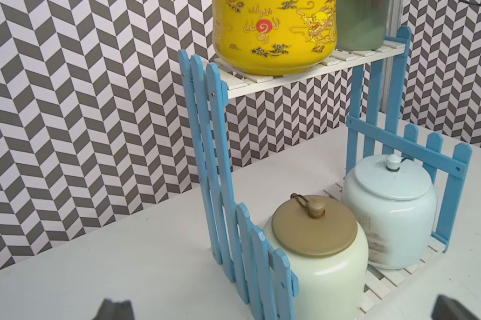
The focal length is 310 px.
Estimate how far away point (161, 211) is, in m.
0.576
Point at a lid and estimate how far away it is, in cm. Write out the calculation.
Location: (312, 223)
Opposite edges: (272, 223), (357, 229)
Size in pixels = sqrt((357 - 272)**2 + (229 - 223)**2) = 85 px
Real size ~ 9.6 cm
Distance = focal length * real size / size in pixels = 310 * 9.6 / 85 = 35.0 cm
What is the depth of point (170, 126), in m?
0.595
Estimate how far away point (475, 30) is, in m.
0.736
